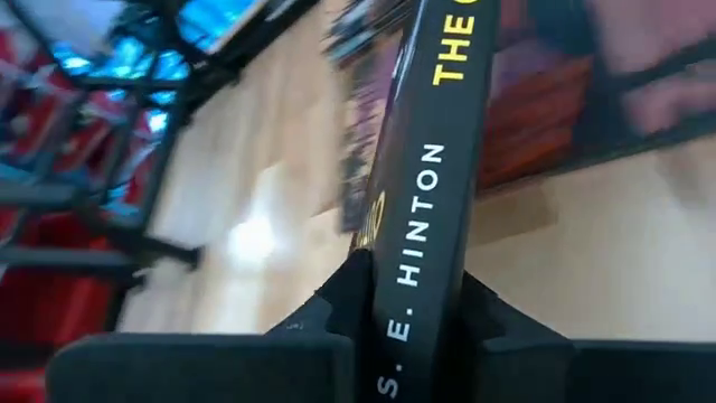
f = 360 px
Please tell me the depth of point (525, 108) as seen from the camera. I need it in m. About 0.197 m.
whats closer to the camera point (599, 326) or point (443, 291) Point (443, 291).
Out of point (662, 297) and point (589, 199), which one is the farther away? Point (589, 199).
What's the range from the camera to point (603, 253), in m? About 0.150 m.
the depth at point (239, 33), in m? About 0.515 m.
How far apart, point to point, are point (525, 108) and point (589, 199), in m? About 0.063 m.
Tell me the distance between point (662, 297) and point (443, 291). I need it in m. About 0.122 m.
